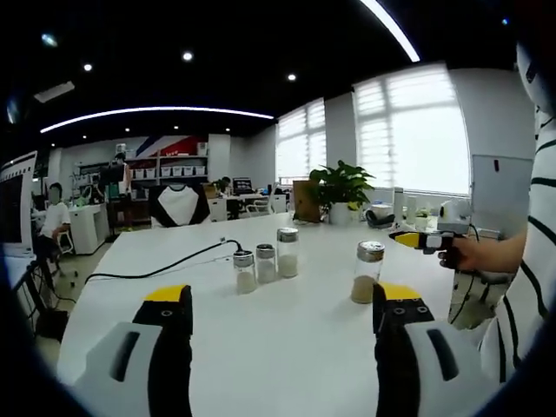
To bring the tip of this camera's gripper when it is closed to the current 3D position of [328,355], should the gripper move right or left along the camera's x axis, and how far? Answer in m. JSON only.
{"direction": "right", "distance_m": 0.067}

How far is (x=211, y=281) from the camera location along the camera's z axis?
0.405m

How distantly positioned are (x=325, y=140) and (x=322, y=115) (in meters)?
0.501

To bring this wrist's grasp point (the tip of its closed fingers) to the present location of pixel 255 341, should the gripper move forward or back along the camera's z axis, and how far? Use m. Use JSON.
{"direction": "forward", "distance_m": 0.101}

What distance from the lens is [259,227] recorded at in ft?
3.211

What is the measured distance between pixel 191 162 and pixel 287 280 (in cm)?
497.5

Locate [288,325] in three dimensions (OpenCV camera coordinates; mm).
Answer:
(9, 205, 267)

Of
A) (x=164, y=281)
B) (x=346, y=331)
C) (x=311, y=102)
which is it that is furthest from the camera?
(x=311, y=102)

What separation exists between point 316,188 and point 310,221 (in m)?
0.203

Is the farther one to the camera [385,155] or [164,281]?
[385,155]

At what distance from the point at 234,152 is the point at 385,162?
439.9 cm

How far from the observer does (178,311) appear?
0.253 ft

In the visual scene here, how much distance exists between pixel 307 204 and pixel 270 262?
715mm

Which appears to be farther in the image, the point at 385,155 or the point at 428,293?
the point at 385,155

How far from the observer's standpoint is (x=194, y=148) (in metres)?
4.672

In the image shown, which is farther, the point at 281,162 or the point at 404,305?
the point at 281,162

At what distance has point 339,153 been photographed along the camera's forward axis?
2.833 metres

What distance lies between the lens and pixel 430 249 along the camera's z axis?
0.256 meters

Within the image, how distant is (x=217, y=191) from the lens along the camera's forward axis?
9.992ft

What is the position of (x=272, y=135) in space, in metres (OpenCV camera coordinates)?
(-0.299, -1.825, 4.505)

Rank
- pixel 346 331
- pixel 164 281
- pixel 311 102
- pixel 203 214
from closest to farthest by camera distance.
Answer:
pixel 346 331 < pixel 164 281 < pixel 203 214 < pixel 311 102

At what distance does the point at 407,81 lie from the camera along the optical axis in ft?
5.383

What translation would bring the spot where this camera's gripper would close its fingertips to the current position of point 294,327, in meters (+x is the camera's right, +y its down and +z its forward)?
(0.021, 0.156, 0.137)

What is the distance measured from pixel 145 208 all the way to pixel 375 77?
18.702ft

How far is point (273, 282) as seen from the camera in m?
0.418

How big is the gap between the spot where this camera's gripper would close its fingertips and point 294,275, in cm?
35.2

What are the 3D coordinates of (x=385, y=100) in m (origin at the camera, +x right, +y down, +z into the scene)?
(1.466, -1.531, 2.020)
